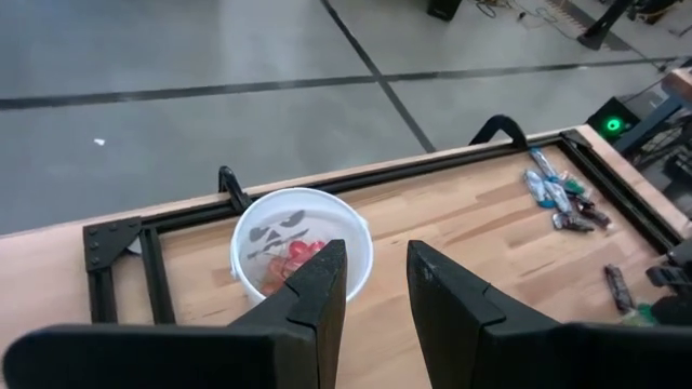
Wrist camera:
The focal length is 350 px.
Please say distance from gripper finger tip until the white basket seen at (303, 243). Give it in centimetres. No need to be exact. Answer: 35 cm
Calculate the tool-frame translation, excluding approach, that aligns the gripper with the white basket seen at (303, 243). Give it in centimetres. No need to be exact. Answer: 7 cm left, 15 cm down
